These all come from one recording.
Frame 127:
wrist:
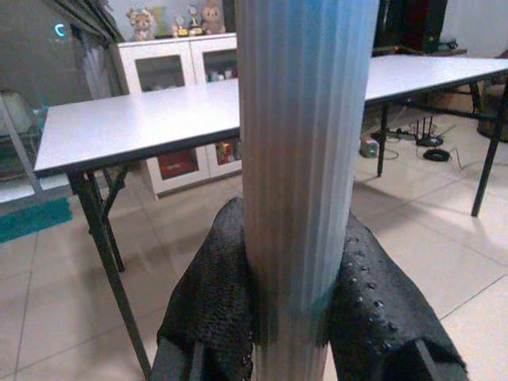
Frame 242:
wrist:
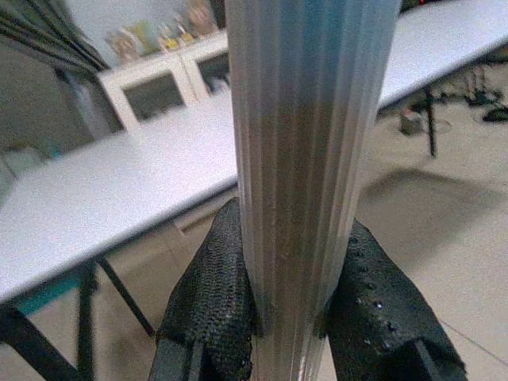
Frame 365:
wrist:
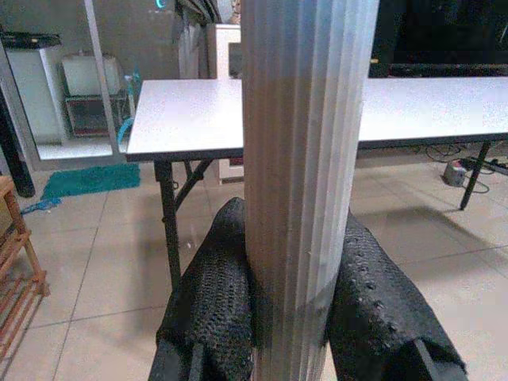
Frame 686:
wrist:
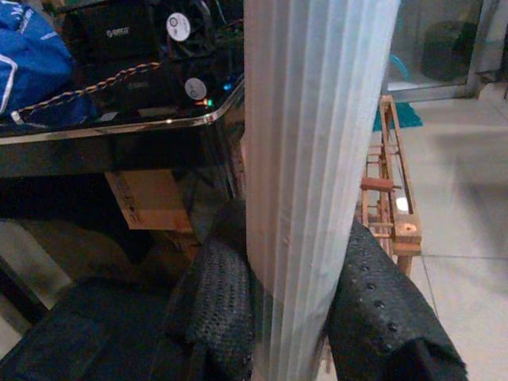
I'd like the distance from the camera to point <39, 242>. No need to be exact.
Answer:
That's 94 cm.
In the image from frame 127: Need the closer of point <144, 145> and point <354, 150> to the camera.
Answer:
Closer: point <354, 150>
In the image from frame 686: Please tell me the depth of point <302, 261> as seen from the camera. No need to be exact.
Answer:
I'd estimate 6 cm.
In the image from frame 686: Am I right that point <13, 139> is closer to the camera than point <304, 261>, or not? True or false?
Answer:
False.
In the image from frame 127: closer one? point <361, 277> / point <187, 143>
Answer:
Point <361, 277> is nearer the lens.
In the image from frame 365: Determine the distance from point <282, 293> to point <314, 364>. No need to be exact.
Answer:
It's about 3 cm.
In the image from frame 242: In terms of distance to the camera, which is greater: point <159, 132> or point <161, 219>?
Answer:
Point <159, 132>, it's more distant.
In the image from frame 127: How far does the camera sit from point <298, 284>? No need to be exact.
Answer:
Roughly 7 cm.
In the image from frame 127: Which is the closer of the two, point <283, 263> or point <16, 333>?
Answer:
Point <283, 263> is in front.
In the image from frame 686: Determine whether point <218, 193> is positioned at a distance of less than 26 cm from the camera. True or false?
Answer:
False.
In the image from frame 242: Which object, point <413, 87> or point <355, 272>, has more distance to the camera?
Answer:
That's point <413, 87>.
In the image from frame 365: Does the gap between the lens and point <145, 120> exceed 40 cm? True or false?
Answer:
True.
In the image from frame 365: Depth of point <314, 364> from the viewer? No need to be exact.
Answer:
The camera is 8 cm from point <314, 364>.
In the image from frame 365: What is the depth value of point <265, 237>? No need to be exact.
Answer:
Point <265, 237> sits about 6 cm away.
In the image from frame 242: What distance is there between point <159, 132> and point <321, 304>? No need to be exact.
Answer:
I get 85 cm.
